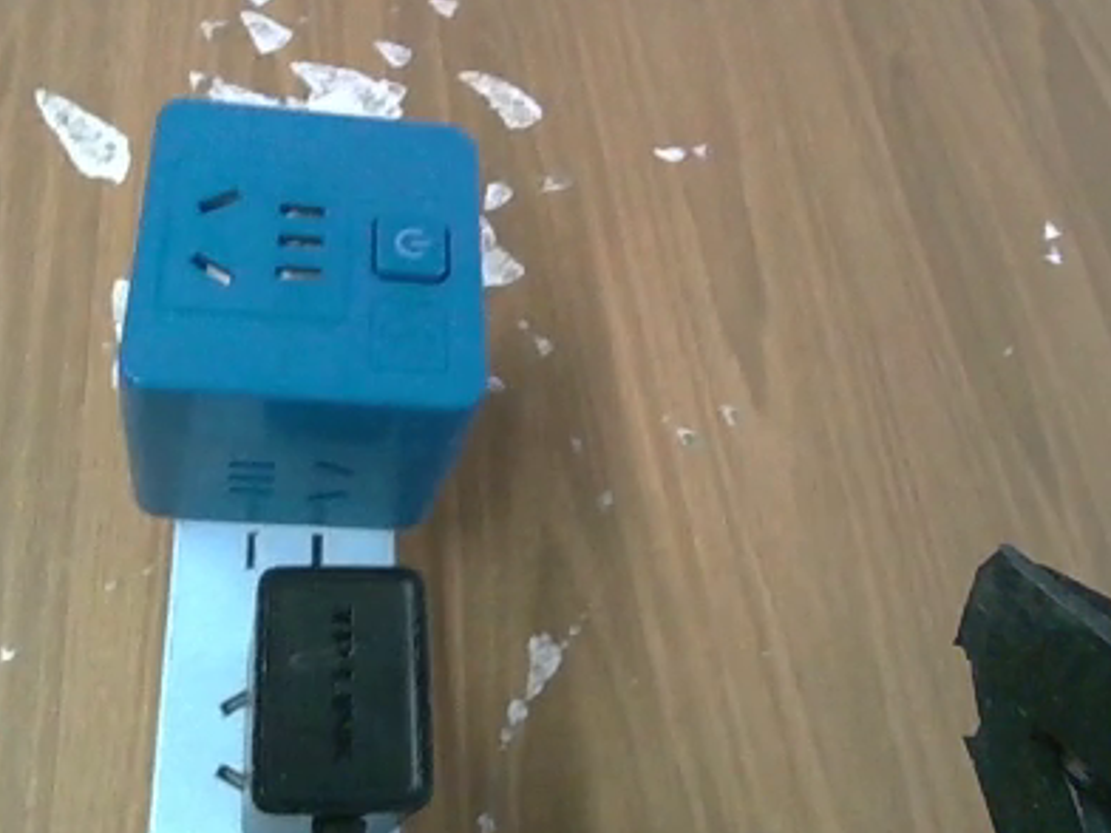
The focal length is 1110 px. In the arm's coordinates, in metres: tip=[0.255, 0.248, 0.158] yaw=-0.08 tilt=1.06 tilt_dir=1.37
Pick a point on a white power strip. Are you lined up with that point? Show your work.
White power strip: at (196, 820)
Where the gripper would land if it went straight down: (337, 771)
Gap right in the picture ≈ -0.018 m
Gap up in the picture ≈ 0.000 m
Picture right, in the arm's axes = (cos(yaw), sin(yaw)) = (cos(-0.08), sin(-0.08)) = (0.997, -0.080)
Picture up, in the arm's axes = (-sin(yaw), cos(yaw)) = (0.080, 0.997)
Move = gap right · picture right + gap up · picture up = -0.018 · (0.997, -0.080) + 0.000 · (0.080, 0.997) = (-0.018, 0.001) m
Target = tip + move = (0.255, 0.248) + (-0.018, 0.001) = (0.237, 0.249) m
Length of the move = √((-0.018)² + 0.001²) = 0.018 m
Lined up (within 0.02 m)? 0.018 < 0.02, so yes
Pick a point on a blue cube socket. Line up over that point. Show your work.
Blue cube socket: at (301, 304)
Where the gripper would land if it went straight down: (337, 771)
Gap right in the picture ≈ -0.011 m
Gap up in the picture ≈ 0.069 m
Picture right, in the arm's axes = (cos(yaw), sin(yaw)) = (cos(-0.08), sin(-0.08)) = (0.997, -0.080)
Picture up, in the arm's axes = (-sin(yaw), cos(yaw)) = (0.080, 0.997)
Move = gap right · picture right + gap up · picture up = -0.011 · (0.997, -0.080) + 0.069 · (0.080, 0.997) = (-0.005, 0.070) m
Target = tip + move = (0.255, 0.248) + (-0.005, 0.070) = (0.250, 0.318) m
Length of the move = √((-0.005)² + 0.070²) = 0.070 m
Already lined up (within 0.02 m)? 0.070 ≥ 0.02, so no
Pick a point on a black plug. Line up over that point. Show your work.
Black plug: at (341, 689)
Where the gripper would land if it went straight down: (337, 771)
Gap right in the picture ≈ 0.000 m
Gap up in the picture ≈ 0.011 m
Picture right, in the arm's axes = (cos(yaw), sin(yaw)) = (cos(-0.08), sin(-0.08)) = (0.997, -0.080)
Picture up, in the arm's axes = (-sin(yaw), cos(yaw)) = (0.080, 0.997)
Move = gap right · picture right + gap up · picture up = 0.000 · (0.997, -0.080) + 0.011 · (0.080, 0.997) = (0.001, 0.011) m
Target = tip + move = (0.255, 0.248) + (0.001, 0.011) = (0.256, 0.259) m
Length of the move = √(0.001² + 0.011²) = 0.011 m
Already lined up (within 0.02 m)? 0.011 < 0.02, so yes
